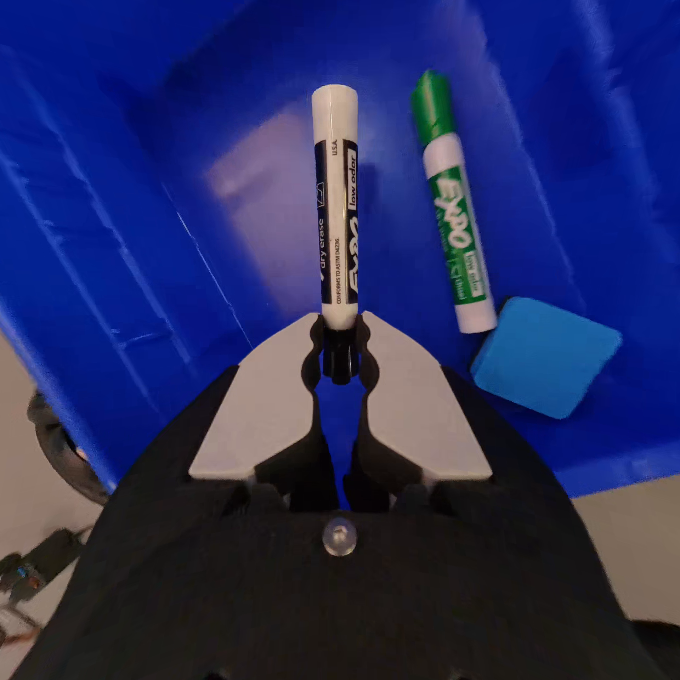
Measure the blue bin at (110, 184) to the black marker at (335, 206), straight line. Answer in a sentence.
That's roughly 11.8 cm.
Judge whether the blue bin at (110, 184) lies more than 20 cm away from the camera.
No
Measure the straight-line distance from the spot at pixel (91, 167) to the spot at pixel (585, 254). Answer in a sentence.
My estimate is 24.0 cm.
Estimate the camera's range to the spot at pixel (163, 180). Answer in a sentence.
The spot at pixel (163, 180) sits about 17.5 cm away.
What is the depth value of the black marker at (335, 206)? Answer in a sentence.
I'd say 11.6 cm.
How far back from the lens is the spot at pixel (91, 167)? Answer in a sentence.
It's about 13.7 cm away.
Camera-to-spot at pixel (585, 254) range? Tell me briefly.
Roughly 13.7 cm.
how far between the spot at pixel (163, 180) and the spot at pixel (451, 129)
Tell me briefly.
roughly 16.6 cm
